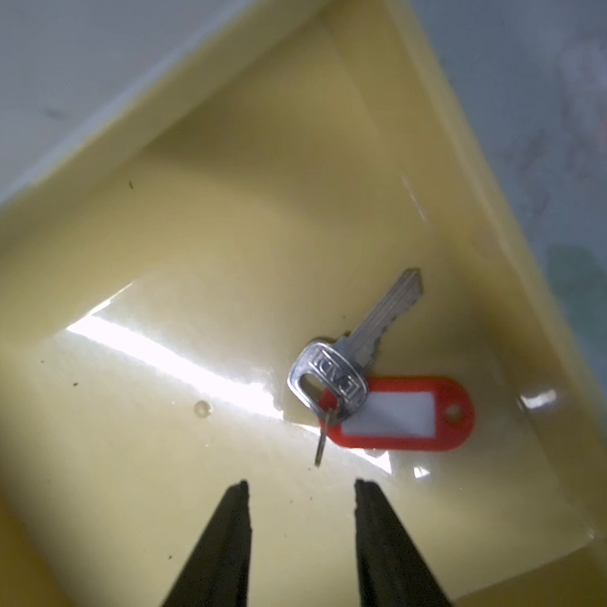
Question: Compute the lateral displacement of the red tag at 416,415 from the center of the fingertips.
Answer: right 4.0 cm

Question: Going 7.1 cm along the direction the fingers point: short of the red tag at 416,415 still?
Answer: no

